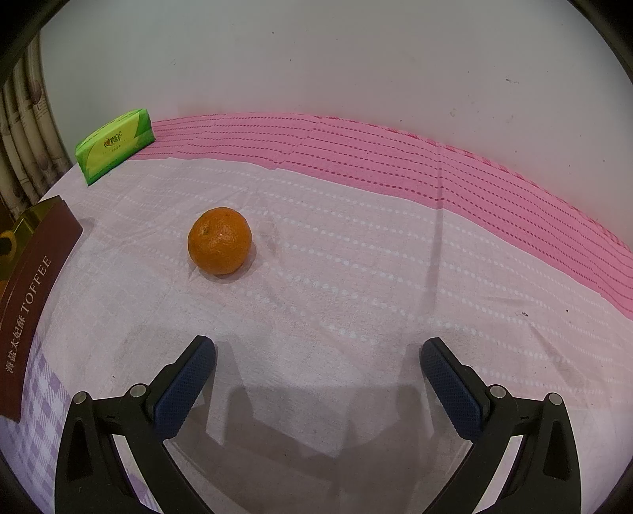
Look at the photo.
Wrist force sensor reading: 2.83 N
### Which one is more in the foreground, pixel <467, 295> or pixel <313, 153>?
Pixel <467, 295> is closer to the camera.

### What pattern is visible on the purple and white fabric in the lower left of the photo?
A checked pattern

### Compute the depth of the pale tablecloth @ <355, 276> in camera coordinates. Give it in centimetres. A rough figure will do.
Roughly 14 centimeters from the viewpoint.

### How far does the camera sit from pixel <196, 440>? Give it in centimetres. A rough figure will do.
It's 8 centimeters away.

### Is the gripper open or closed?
The gripper is open.

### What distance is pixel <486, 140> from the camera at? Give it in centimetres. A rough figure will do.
Maybe 22 centimeters.

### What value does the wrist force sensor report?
The wrist force sensor reports 2.83 N.

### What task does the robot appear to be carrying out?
Reaching for an orange fruit

